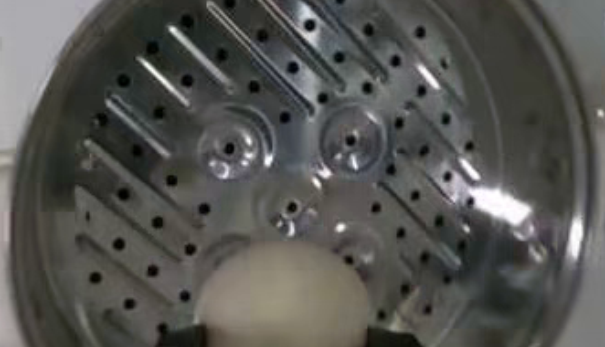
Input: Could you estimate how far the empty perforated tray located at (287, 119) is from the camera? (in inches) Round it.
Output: 13 inches
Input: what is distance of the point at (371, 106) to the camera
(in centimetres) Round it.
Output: 35 centimetres
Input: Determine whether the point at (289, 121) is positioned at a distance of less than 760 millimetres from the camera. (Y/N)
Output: Y
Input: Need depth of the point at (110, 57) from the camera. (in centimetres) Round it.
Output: 30 centimetres
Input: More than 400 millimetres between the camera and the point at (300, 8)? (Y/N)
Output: N
